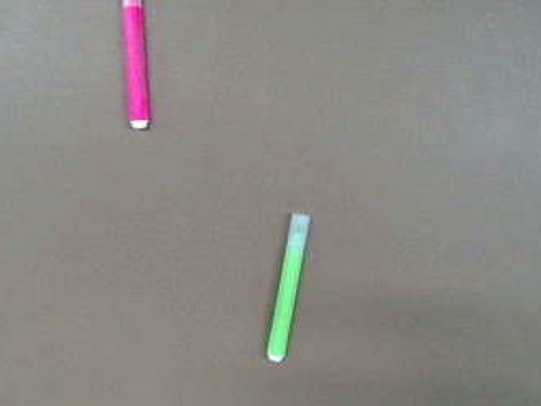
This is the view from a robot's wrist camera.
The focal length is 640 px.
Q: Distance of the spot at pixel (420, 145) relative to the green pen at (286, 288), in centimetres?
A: approx. 16.7 cm
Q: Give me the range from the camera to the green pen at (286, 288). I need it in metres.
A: approx. 0.559 m
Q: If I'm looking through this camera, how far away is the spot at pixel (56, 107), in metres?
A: approx. 0.529 m
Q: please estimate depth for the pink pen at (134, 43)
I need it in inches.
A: approx. 20.6 in
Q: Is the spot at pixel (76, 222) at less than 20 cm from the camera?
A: no
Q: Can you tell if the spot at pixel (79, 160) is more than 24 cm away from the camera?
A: yes
